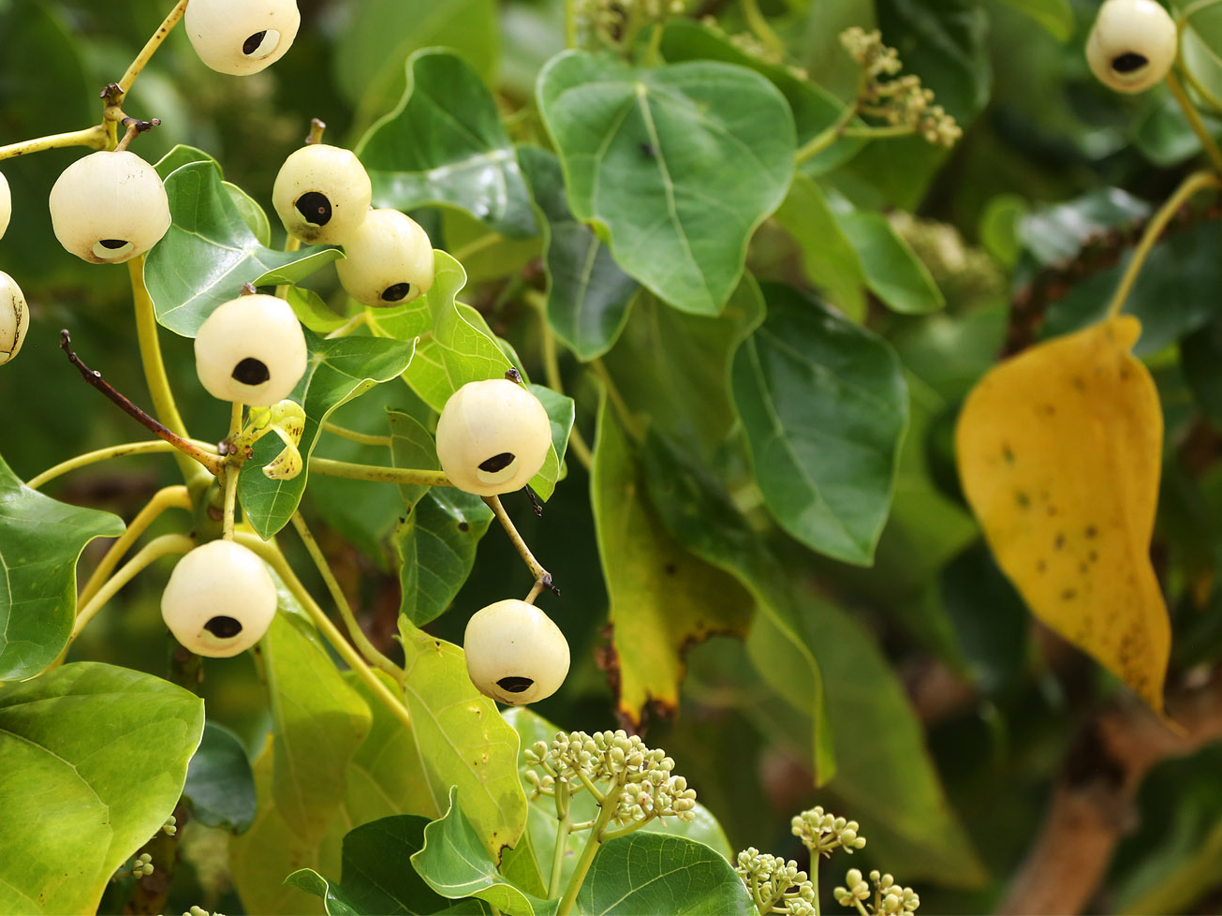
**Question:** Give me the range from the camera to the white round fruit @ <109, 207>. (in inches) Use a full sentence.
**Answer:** The camera is separated from the white round fruit @ <109, 207> by 15.0 inches.

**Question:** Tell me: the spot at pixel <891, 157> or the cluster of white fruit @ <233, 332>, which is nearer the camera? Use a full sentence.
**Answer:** Measured from the camera, the closer of the spot at pixel <891, 157> and the cluster of white fruit @ <233, 332> is the cluster of white fruit @ <233, 332>.

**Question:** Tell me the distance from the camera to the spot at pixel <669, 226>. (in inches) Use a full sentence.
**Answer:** Seen from the camera, the spot at pixel <669, 226> lies at a depth of 21.0 inches.

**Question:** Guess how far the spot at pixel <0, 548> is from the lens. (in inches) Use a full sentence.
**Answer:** The spot at pixel <0, 548> appears at a camera distance of 16.6 inches.

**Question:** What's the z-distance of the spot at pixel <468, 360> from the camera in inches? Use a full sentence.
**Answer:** The camera's distance to the spot at pixel <468, 360> comes out to 16.3 inches.

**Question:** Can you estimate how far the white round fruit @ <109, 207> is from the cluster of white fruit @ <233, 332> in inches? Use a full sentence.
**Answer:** The cluster of white fruit @ <233, 332> and the white round fruit @ <109, 207> are 1.6 inches apart.

